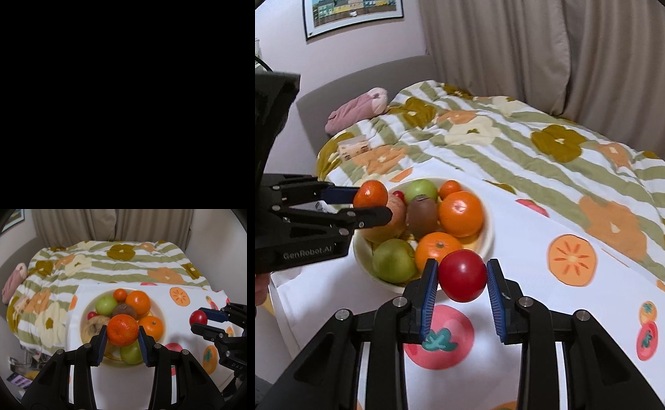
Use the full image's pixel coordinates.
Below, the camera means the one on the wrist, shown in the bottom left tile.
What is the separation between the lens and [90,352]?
71 mm

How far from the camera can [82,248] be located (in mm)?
903

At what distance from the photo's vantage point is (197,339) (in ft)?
0.643

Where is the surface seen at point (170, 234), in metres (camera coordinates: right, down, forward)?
(0.661, -0.953, 0.919)

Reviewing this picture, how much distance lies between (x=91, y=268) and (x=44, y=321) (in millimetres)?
486

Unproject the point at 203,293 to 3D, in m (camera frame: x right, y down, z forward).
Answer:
(0.355, -0.047, 0.304)

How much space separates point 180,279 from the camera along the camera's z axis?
59.5cm

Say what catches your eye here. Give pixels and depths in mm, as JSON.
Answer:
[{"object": "bowl", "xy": [165, 317], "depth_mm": 204}, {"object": "kiwi", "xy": [124, 309], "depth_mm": 177}, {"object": "white cloth", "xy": [177, 305], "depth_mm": 265}, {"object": "mandarin", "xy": [123, 330], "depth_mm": 100}, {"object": "striped floral quilt", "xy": [123, 268], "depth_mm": 664}, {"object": "tomato", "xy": [198, 317], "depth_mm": 105}]

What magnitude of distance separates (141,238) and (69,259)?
3.002 feet

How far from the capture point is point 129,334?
10.0 cm

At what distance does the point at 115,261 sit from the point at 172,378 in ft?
2.607

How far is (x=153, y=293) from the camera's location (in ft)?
0.953

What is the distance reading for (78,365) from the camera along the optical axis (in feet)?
0.172

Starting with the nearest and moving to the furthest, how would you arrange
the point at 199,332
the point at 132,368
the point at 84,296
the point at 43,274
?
the point at 199,332
the point at 132,368
the point at 84,296
the point at 43,274

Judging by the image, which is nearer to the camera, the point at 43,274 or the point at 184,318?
the point at 184,318

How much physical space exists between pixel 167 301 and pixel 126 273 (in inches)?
16.55

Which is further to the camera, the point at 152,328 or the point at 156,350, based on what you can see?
the point at 152,328

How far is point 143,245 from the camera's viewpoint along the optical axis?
0.876 m
